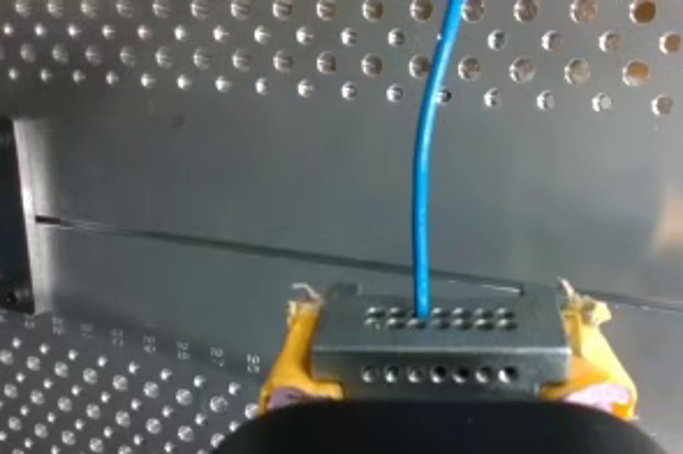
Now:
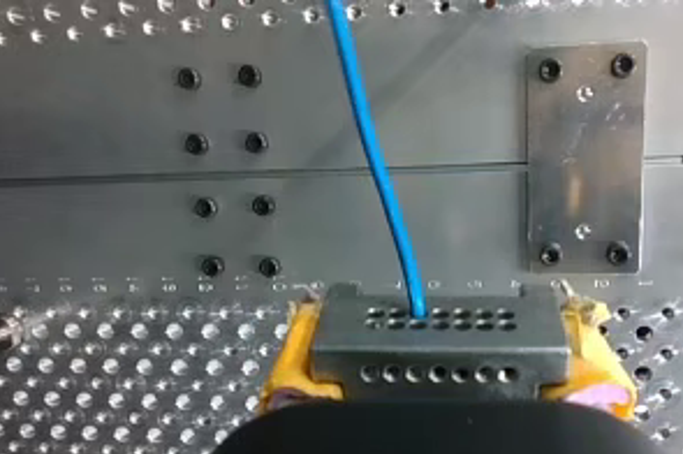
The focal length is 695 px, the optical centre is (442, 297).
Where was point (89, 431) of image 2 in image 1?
out of view
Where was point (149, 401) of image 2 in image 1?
out of view
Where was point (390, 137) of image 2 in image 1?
out of view
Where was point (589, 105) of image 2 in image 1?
out of view
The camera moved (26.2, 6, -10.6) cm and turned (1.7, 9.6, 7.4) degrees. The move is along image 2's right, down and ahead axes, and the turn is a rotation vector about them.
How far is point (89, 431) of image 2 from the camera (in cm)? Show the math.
Match in image 1: out of view, so can't triangulate
Depth by eye ≈ 39.4 cm
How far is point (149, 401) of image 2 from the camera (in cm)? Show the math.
Match in image 1: out of view, so can't triangulate
Depth by eye ≈ 38.6 cm
